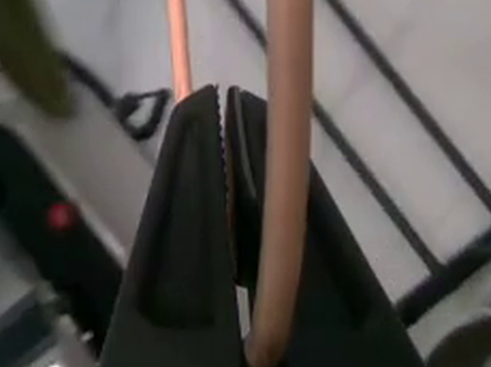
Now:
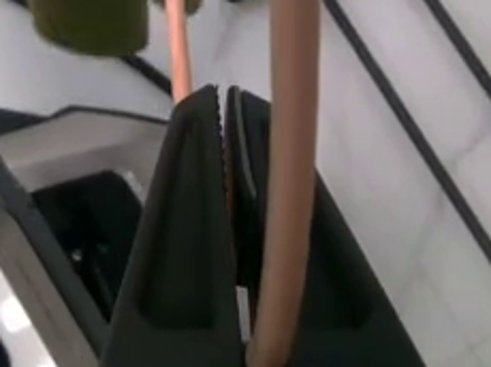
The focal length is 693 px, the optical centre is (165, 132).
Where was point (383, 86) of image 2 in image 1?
[264, 43]
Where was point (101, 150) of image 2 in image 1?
out of view
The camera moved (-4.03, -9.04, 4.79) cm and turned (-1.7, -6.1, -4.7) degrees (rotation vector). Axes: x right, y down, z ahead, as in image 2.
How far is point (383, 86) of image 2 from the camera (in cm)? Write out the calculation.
Same point in image 1: (264, 43)
Lens distortion: small
Corrected for the turn = (264, 43) rotated by (1.7, 6.1, 4.7) degrees = (349, 32)
Parallax in y = 32 - 86 = -54 px
Pixels from centre = 32 - 132 = -100 px
Depth = (focal length * move down - pixels from centre * move ahead) / parallax = (693 * (-9.04) - (-100) * 4.79) / (-54) = (-6264.72 - (-479)) / (-54) = -5785.72 / (-54) = 107.1 cm
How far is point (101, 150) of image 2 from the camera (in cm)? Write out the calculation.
Same point in image 1: out of view, so can't triangulate
Depth by eye ~ 80.5 cm
